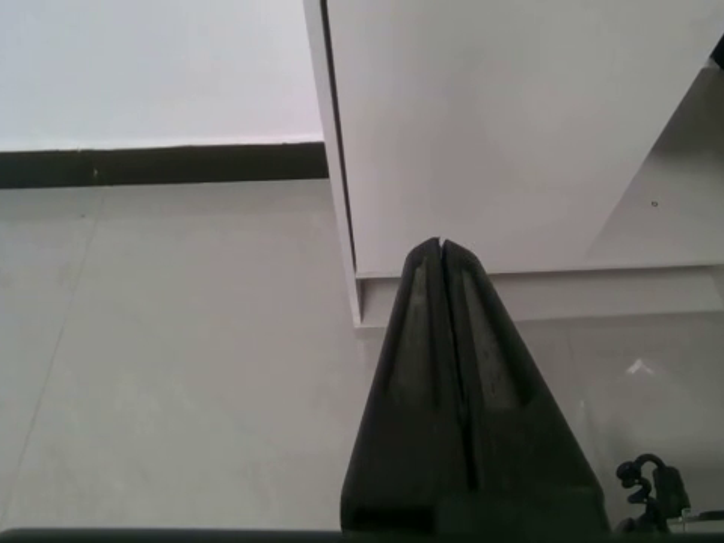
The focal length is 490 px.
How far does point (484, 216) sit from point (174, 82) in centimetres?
39.1

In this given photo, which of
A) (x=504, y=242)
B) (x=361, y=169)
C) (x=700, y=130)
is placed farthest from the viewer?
(x=700, y=130)

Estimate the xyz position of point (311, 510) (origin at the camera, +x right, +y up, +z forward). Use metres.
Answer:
(-0.048, -0.231, 0.474)

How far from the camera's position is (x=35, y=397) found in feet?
1.79

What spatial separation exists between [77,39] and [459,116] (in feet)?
1.44

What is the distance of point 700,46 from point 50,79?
619mm

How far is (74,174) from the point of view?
671 millimetres

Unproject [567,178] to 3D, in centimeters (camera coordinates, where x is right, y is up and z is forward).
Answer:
(15.8, 7.1, 36.6)

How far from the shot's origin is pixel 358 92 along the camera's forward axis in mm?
298

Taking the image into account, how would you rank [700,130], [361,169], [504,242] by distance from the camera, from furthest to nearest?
[700,130]
[504,242]
[361,169]

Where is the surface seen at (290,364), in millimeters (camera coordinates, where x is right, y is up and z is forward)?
(-78, -103, 553)

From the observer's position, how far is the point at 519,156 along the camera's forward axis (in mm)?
346

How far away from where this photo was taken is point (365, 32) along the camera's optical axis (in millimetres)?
266

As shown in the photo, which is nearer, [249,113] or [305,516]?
[305,516]

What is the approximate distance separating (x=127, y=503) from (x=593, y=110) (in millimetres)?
531

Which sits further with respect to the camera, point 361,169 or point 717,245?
point 717,245

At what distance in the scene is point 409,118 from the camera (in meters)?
0.32

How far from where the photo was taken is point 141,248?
2.092 feet

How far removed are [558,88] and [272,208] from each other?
0.44 m

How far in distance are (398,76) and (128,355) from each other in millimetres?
446

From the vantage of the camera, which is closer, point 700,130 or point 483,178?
point 483,178

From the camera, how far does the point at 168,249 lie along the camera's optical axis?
63.5cm

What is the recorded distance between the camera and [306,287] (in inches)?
23.64
